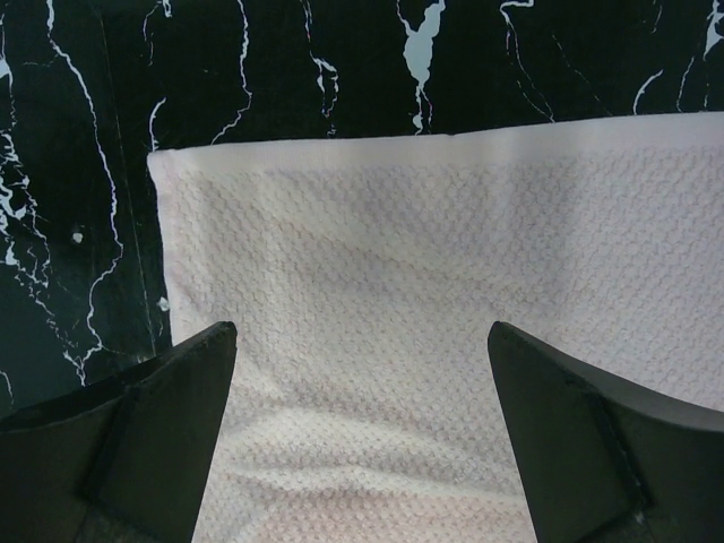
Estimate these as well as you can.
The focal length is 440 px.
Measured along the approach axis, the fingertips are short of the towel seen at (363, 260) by 4.4 cm.
